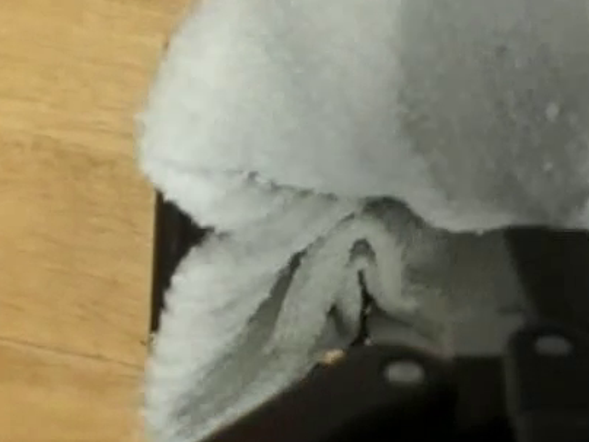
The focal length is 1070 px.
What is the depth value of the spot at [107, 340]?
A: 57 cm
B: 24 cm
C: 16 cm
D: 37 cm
D
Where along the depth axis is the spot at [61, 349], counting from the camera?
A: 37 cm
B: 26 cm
A
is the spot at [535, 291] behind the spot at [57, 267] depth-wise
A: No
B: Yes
A
